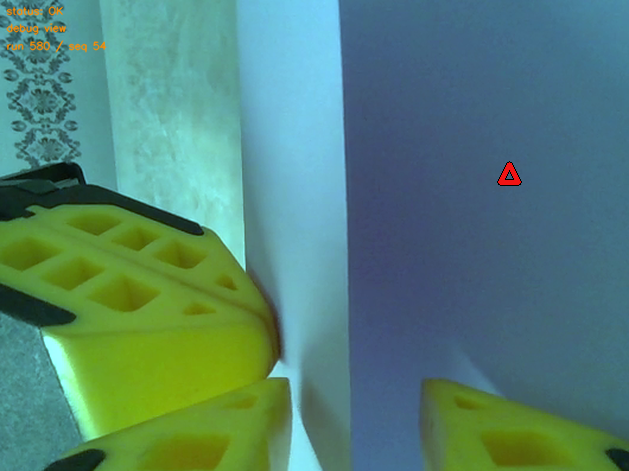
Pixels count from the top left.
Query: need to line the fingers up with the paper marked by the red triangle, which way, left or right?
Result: right
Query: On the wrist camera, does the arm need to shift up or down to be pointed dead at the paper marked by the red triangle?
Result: Go up.
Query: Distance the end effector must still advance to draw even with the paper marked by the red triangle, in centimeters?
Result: 1.3 cm from the fingertips.
